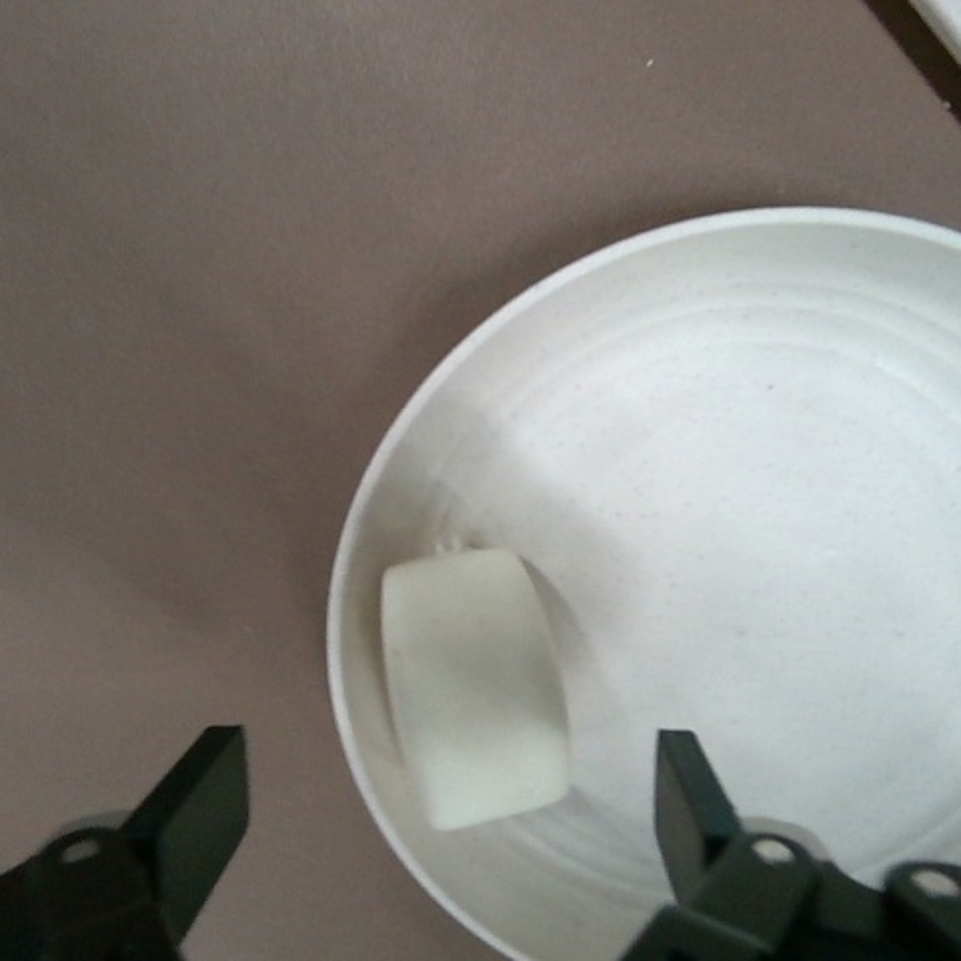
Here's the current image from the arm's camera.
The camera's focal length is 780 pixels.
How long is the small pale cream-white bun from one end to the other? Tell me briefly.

Around 57 mm, longest side.

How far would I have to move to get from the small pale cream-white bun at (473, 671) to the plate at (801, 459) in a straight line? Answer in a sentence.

They're about 92 mm apart.

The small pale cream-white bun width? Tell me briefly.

36 mm wide.

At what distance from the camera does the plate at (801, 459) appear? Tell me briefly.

183 mm, roughly.

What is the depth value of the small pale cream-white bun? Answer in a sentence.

The depth is 160 mm.

